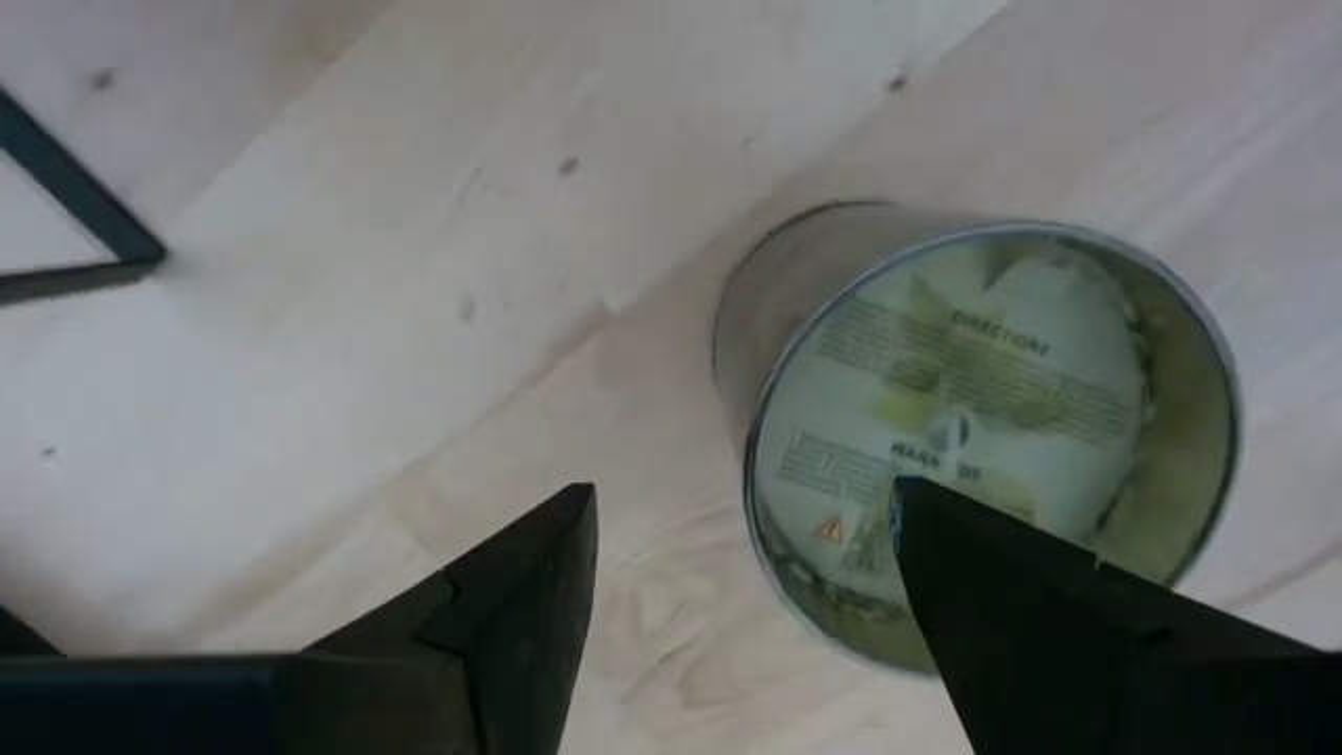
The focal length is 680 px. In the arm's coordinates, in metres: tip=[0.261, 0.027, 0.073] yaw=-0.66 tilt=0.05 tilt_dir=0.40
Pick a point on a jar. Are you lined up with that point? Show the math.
Jar: at (986, 454)
Where the gripper would land: (708, 371)
Offset right in the image ≈ 0.047 m
Offset up in the image ≈ 0.002 m
Image right, in the arm's axes = (cos(yaw), sin(yaw)) = (cos(-0.66), sin(-0.66)) = (0.790, -0.613)
Image up, in the arm's axes = (-sin(yaw), cos(yaw)) = (0.613, 0.790)
Move = offset right × image right + offset up × image up = 0.047 × (0.790, -0.613) + 0.002 × (0.613, 0.790) = (0.038, -0.027) m
Goal = tip + move = (0.261, 0.027) + (0.038, -0.027) = (0.299, 0.000) m
Distance to move = √(0.038² + (-0.027)²) = 0.047 m
Lined up (within 0.02 m)? 0.047 ≥ 0.02, so no
